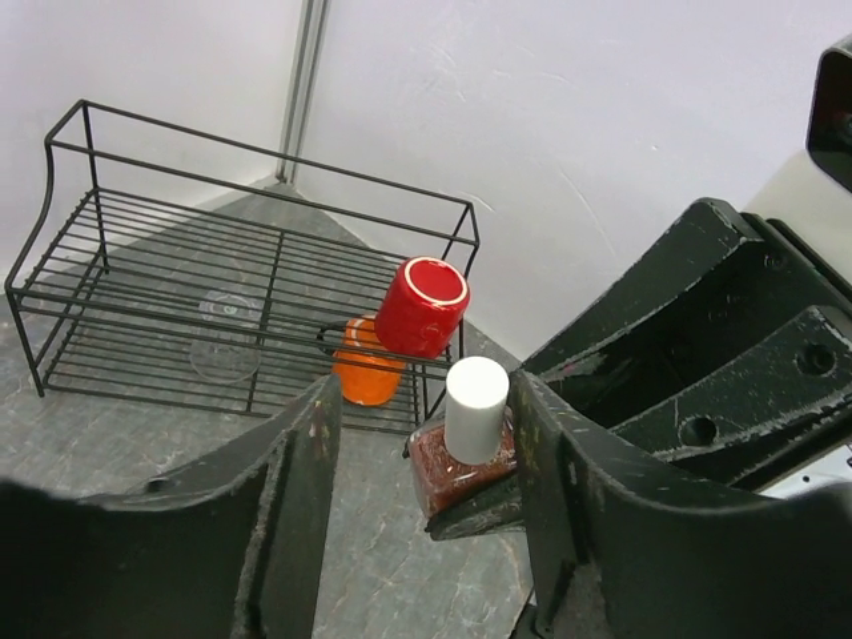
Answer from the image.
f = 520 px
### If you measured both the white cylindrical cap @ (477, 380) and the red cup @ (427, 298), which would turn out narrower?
the white cylindrical cap

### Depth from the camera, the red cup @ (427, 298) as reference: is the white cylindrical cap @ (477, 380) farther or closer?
closer

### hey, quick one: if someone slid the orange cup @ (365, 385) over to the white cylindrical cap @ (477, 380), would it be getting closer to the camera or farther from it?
closer

